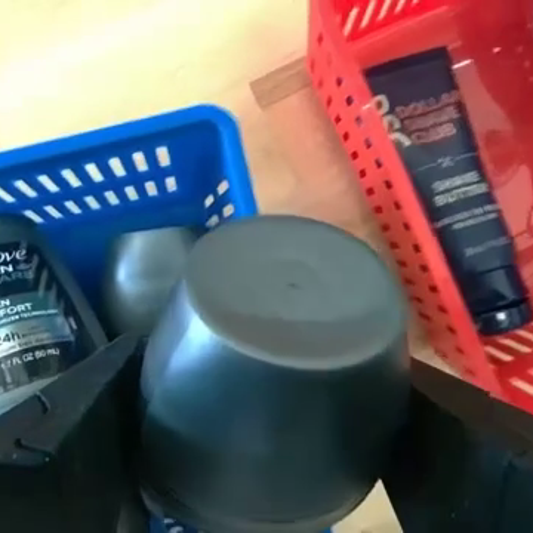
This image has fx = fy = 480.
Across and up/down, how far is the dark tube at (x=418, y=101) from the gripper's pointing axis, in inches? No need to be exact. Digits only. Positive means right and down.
(3, -2)
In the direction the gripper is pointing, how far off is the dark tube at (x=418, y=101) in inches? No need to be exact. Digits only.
3
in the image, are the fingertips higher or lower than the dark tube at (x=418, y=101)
lower
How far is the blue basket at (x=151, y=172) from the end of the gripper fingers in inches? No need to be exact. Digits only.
3
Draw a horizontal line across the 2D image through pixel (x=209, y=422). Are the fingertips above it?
yes
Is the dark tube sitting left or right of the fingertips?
right
